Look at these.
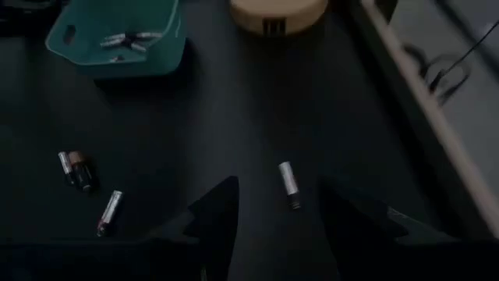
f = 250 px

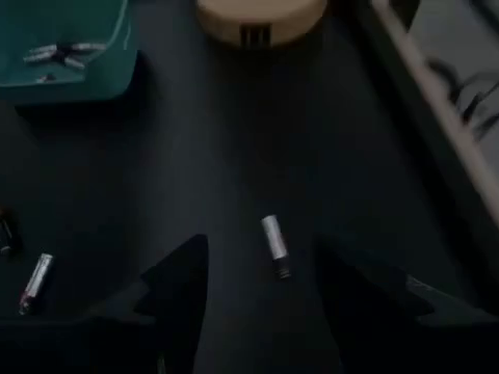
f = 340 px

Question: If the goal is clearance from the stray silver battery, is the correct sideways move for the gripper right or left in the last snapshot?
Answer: Right

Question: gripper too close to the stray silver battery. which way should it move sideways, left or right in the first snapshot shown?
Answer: Right

